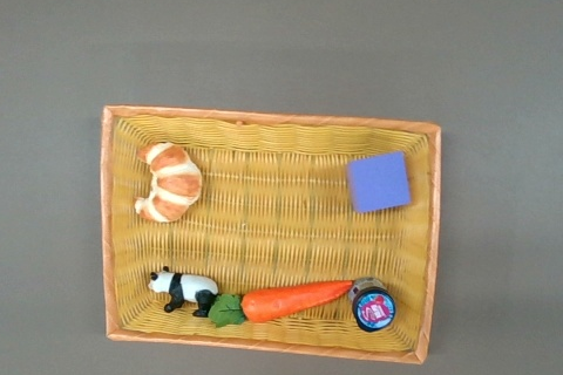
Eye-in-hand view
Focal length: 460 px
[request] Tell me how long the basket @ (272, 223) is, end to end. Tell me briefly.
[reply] 15.6 inches or so.
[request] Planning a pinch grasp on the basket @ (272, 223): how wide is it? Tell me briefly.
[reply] I'd put it at 10.9 inches.
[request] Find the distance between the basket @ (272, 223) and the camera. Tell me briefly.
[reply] It's 23.3 inches away.
